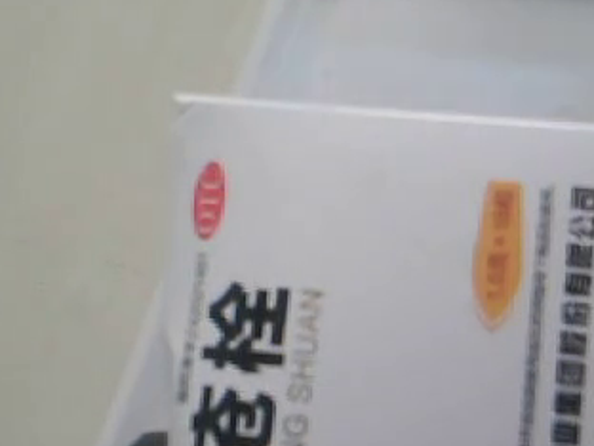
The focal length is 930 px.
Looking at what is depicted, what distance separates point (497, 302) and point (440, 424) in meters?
0.013

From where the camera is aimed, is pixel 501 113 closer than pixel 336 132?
No

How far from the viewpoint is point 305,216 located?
9.4cm

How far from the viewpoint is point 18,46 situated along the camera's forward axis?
1.231ft

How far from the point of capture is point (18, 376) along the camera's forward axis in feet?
1.059

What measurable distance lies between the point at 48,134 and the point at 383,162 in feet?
0.903

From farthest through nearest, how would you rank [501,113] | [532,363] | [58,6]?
[58,6] → [501,113] → [532,363]

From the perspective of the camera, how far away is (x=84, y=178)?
0.331 meters

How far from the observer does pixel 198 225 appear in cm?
9.7

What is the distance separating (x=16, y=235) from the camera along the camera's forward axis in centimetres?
34.4

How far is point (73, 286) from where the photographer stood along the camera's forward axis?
320mm

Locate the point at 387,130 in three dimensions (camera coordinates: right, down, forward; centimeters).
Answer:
(0.9, -0.9, 9.4)

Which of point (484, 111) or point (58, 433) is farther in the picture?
point (58, 433)

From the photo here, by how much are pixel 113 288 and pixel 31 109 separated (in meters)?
0.090

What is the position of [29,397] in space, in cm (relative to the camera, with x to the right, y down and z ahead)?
(-8.6, 5.7, 31.6)

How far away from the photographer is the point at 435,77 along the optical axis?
257mm

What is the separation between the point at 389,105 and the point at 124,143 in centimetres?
10.3

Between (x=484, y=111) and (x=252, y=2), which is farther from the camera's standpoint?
(x=252, y=2)

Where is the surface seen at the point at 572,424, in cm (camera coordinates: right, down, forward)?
(2.6, 1.9, 8.7)

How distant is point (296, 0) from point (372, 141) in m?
0.206

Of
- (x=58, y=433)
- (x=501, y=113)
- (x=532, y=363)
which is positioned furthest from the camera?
(x=58, y=433)

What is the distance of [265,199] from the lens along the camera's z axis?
0.095 m
